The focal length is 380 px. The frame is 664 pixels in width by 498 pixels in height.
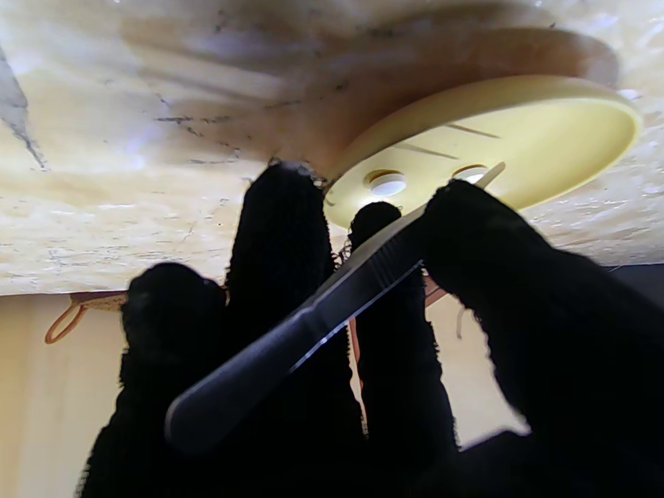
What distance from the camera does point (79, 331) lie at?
0.309 m

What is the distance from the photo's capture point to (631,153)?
0.582 feet

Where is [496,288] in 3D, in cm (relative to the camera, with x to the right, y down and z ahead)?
(3.0, 0.7, 6.9)

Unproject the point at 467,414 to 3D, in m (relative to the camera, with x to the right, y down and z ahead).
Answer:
(0.150, 0.183, 0.417)

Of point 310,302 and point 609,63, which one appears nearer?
point 310,302

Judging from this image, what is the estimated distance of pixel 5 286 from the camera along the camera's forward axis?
0.264 metres

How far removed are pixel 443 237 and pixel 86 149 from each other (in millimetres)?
111

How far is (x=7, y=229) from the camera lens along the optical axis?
0.172 meters

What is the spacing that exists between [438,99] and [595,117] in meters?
0.048

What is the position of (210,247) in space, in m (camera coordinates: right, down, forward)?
(-0.077, -0.001, 0.241)

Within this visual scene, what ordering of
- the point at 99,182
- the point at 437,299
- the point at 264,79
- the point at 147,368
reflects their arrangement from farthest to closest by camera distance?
the point at 437,299
the point at 99,182
the point at 264,79
the point at 147,368

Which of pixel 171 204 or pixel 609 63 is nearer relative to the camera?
pixel 609 63

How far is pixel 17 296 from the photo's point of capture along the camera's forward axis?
299mm

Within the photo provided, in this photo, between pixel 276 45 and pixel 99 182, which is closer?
pixel 276 45

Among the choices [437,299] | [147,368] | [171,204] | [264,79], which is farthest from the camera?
[437,299]

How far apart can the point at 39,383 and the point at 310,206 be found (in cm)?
31.0

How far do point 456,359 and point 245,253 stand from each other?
40.8cm

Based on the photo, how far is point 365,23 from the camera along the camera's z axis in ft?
0.274

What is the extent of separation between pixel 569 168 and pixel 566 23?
0.189 ft

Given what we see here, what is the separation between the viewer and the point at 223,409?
6.7 centimetres

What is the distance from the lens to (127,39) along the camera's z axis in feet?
0.261

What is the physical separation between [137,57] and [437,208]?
7.6 centimetres

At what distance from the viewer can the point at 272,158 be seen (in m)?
0.138
